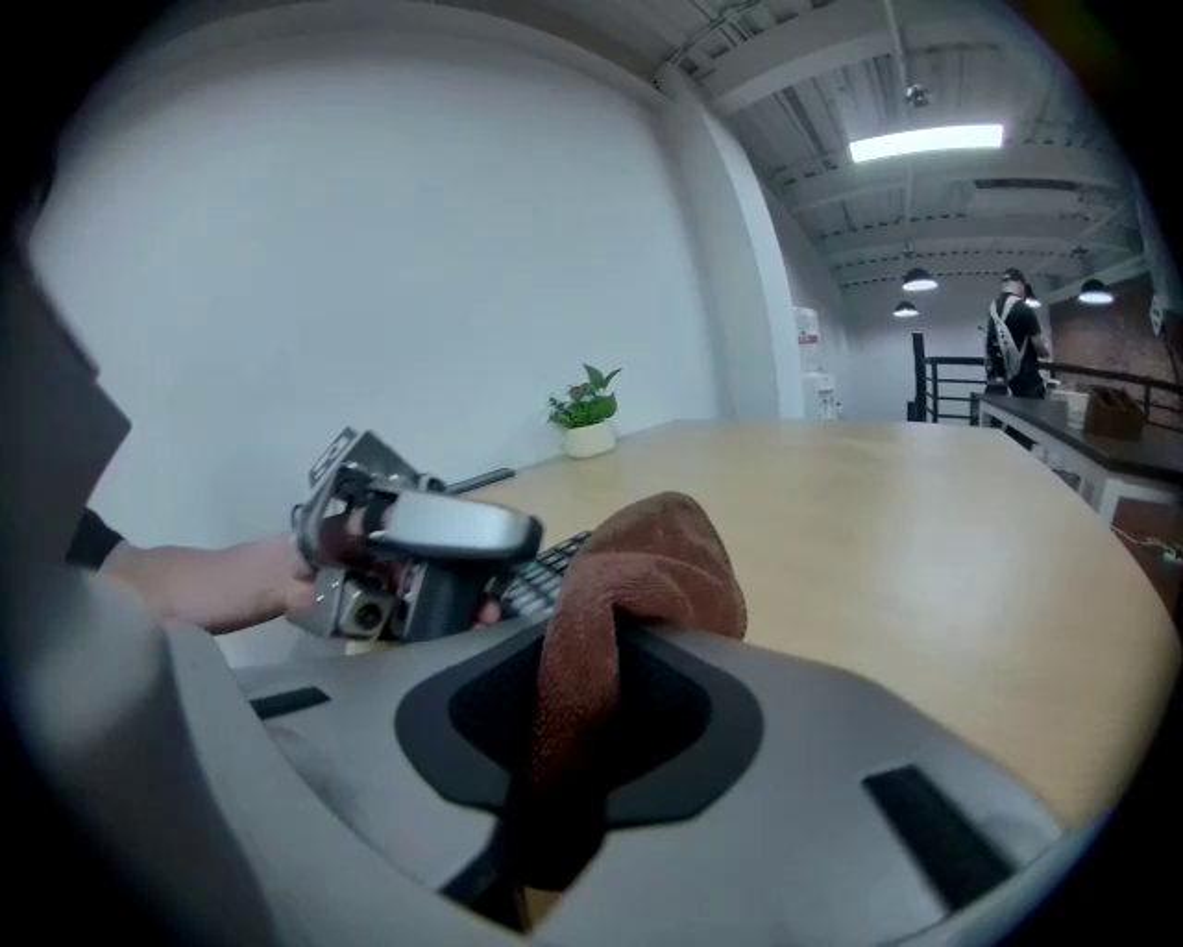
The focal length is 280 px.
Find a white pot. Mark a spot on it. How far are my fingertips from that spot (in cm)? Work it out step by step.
Where the fingertips would meet: pixel (571, 602), depth ≈ 10.7 cm
White pot: pixel (597, 439), depth ≈ 68.1 cm
Forward = object depth - fingertip depth = 68.1 - 10.7 = 57.4 cm
Right of the fingertips ≈ 3.0 cm
Down from the fingertips ≈ -13.3 cm
Total distance = sqrt(forward^2 + right^2 + down^2) = sqrt(57.4^2 + 3.0^2 + (-13.3)^2) = 59.0 cm
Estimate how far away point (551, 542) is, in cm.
30.2
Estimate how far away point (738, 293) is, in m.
1.106
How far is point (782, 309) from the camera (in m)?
1.176
